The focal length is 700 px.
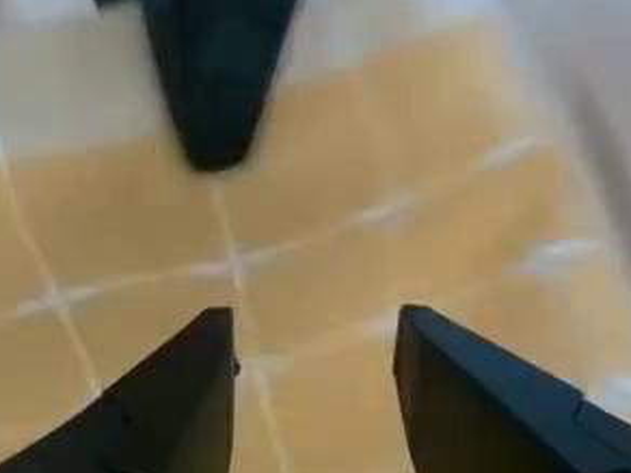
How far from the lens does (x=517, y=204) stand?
0.18 metres

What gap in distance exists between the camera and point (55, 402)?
0.16 m

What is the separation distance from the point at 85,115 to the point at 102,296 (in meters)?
0.06

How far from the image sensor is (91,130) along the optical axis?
19.2 centimetres

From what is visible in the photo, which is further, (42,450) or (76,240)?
(76,240)

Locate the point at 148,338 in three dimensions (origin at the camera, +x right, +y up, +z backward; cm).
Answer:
(-4.1, -2.5, -16.7)

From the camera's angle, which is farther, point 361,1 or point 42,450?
point 361,1

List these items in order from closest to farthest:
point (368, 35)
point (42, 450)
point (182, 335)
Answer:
1. point (42, 450)
2. point (182, 335)
3. point (368, 35)

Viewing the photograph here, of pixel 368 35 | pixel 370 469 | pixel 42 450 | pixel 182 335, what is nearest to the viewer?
pixel 42 450

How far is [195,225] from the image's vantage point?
0.582ft

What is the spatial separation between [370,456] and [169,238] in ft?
0.23

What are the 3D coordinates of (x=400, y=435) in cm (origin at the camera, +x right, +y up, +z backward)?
(1.8, -4.3, -15.5)

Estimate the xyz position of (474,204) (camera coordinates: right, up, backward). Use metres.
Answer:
(0.038, 0.008, -0.178)

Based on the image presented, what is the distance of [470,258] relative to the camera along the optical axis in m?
0.17

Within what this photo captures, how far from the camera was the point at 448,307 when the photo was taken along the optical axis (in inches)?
6.51

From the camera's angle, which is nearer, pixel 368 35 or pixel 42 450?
pixel 42 450

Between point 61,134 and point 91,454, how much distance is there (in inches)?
5.85

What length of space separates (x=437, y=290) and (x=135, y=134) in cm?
9.1

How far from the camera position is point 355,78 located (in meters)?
0.20

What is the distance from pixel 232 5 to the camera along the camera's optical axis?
106mm

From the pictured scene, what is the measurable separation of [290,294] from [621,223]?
0.08 metres

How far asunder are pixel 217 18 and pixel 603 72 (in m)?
0.13

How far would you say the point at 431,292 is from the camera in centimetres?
16.8
